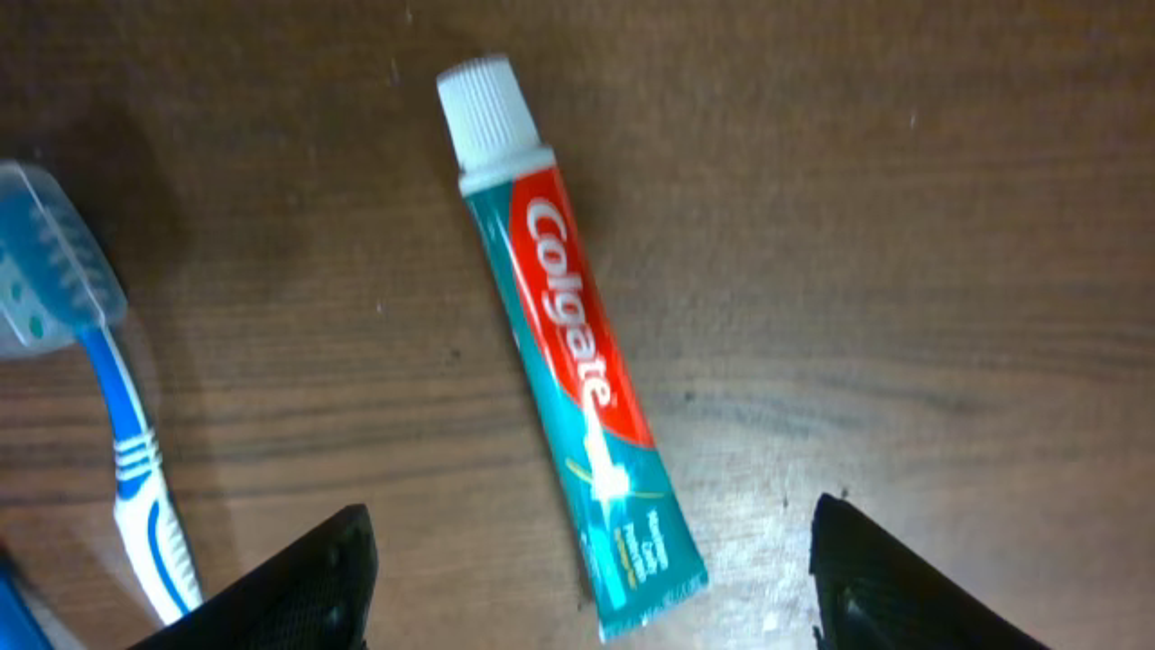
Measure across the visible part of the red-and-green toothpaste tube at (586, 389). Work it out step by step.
Real size: about 13.9 cm
Opposite edges: (483, 59), (656, 612)
Size in the image = sqrt((656 - 483)^2 + (612 - 59)^2) = 579 px
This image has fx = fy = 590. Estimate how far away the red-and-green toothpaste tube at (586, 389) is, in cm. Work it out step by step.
Depth = focal length * real size / size in the image = 590 * 13.9 / 579 = 14.2 cm
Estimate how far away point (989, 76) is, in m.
0.146
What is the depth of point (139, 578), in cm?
14.9
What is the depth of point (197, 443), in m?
0.144
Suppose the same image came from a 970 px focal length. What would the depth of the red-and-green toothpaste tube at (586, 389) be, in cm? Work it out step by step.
Depth = focal length * real size / size in the image = 970 * 13.9 / 579 = 23.3 cm
